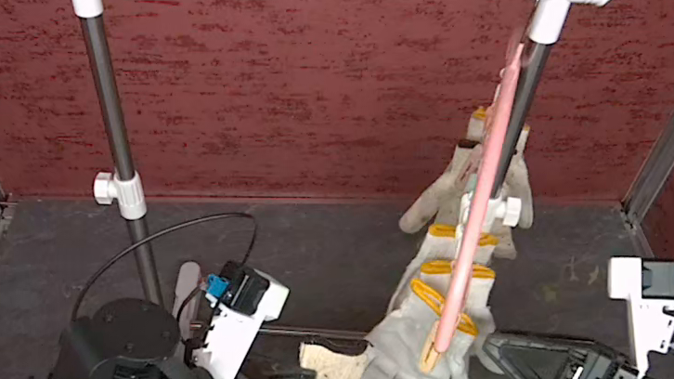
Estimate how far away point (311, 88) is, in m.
1.068
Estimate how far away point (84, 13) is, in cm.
54.1
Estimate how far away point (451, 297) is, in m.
0.488
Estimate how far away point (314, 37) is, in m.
0.997
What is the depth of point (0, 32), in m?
1.000
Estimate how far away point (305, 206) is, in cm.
123.8
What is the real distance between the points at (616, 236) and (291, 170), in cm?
59.1
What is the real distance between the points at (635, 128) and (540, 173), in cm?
16.6
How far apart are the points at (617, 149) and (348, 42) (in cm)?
52.8
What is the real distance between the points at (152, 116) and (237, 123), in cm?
14.0
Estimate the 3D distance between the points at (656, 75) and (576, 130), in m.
0.141
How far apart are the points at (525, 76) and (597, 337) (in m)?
0.637
